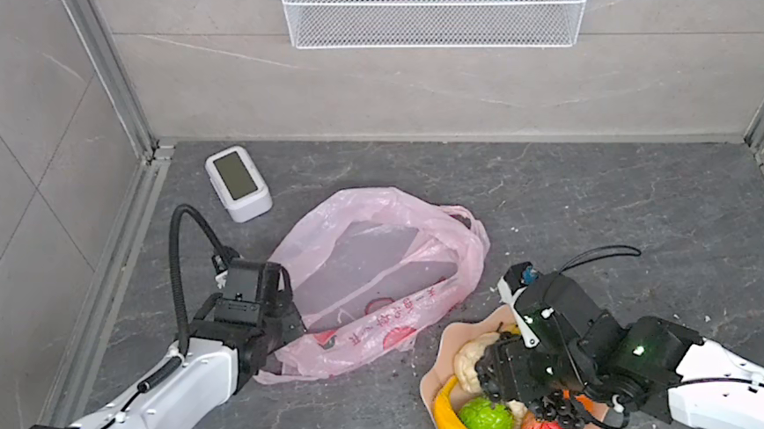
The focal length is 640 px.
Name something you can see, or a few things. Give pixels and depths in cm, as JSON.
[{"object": "pink plastic bag", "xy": [370, 269], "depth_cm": 104.5}, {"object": "green fake fruit", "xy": [494, 422], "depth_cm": 80.7}]
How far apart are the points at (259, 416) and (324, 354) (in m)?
0.13
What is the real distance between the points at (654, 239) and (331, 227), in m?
0.55
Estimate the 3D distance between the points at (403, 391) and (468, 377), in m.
0.11
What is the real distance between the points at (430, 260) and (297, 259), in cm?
23.1
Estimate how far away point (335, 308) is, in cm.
100.4
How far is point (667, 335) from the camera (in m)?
0.58
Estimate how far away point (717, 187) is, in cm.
117.0
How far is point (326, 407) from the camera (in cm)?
90.2
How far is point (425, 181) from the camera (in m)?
1.17
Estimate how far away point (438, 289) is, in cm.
91.6
